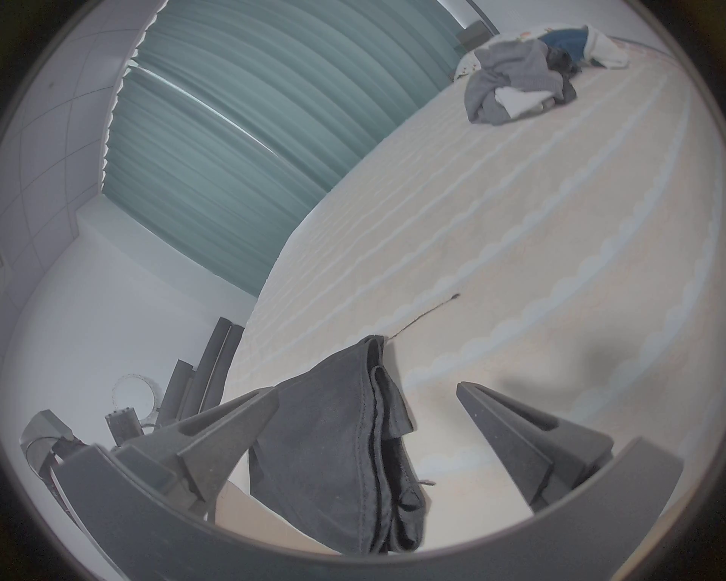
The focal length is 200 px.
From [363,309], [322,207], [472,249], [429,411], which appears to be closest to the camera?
[429,411]

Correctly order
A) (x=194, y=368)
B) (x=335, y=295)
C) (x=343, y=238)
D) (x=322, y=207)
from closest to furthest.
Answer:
(x=335, y=295)
(x=343, y=238)
(x=322, y=207)
(x=194, y=368)

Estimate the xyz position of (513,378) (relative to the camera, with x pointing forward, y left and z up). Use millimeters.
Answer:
(109, -105, -61)

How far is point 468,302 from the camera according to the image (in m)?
0.167

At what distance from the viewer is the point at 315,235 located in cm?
75.2

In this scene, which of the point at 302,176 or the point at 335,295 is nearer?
the point at 335,295

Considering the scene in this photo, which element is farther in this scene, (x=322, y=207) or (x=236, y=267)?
(x=236, y=267)

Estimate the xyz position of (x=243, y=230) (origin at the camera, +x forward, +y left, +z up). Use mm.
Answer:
(1694, 1169, 592)

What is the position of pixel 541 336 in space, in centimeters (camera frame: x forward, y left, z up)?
(10.7, -12.7, -3.2)

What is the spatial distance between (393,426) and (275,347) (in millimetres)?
400

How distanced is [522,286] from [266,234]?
6.596 ft

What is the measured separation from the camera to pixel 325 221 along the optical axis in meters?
0.764

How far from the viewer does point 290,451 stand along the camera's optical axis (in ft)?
0.641

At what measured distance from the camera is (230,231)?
169.2cm

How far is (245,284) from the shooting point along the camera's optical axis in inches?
87.20

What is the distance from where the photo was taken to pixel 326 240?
59.7 centimetres

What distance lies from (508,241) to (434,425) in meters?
0.179

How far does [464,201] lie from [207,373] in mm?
2366

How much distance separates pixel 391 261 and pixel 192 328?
260.5 centimetres

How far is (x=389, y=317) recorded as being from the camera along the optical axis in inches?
9.14

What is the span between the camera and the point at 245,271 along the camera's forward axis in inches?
81.25

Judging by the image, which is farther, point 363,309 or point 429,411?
point 363,309

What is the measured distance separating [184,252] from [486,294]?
2814 mm
